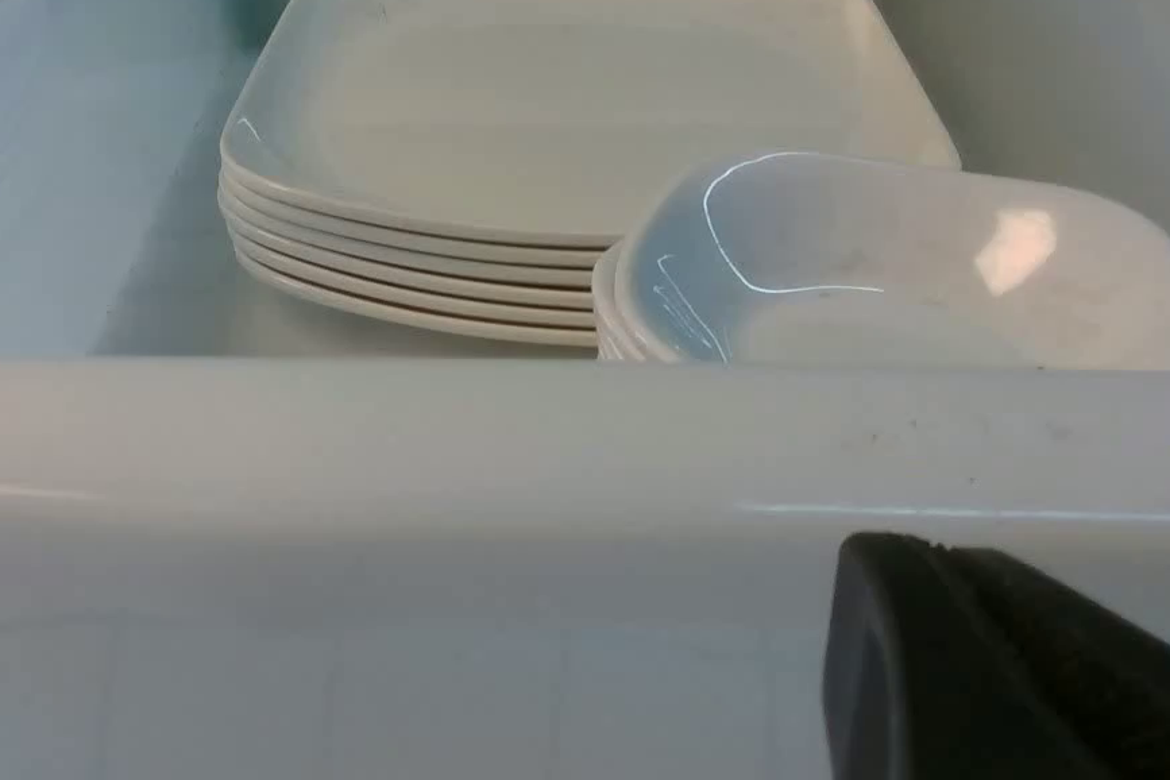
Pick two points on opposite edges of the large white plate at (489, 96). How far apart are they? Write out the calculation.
Real size ≈ 24.0 cm
Opposite edges: (242, 93), (928, 102)
Apparent size = √((928 − 242)² + (102 − 93)²) = 686 px
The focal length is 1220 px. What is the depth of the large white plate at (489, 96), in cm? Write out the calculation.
Depth = focal length × real size / apparent size = 1220 × 24.0 / 686 = 42.7 cm
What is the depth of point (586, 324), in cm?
36.4
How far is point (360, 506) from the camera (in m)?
0.13
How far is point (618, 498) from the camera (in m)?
0.13
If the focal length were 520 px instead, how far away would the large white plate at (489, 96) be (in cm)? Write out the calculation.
Depth = focal length × real size / apparent size = 520 × 24.0 / 686 = 18.2 cm
